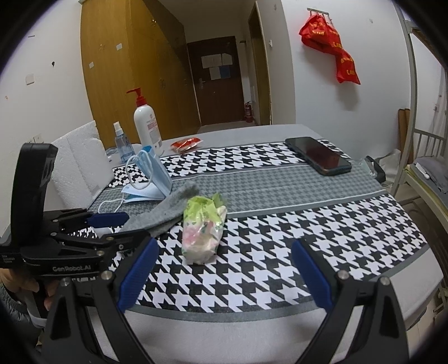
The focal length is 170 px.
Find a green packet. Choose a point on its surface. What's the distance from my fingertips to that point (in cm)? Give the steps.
Where the fingertips would meet: at (225, 237), depth ≈ 12.9 cm
Green packet: at (203, 232), depth ≈ 16.3 cm
Forward = object depth − fingertip depth = 16.3 − 12.9 = 3.4 cm
Right of the fingertips ≈ -2.1 cm
Down from the fingertips ≈ 0.5 cm
Total distance = √(forward² + right² + down²) = √(3.4² + (-2.1)² + 0.5²) = 4.0 cm
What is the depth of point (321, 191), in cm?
22.7
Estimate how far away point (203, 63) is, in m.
2.957
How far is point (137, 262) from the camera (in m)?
0.077
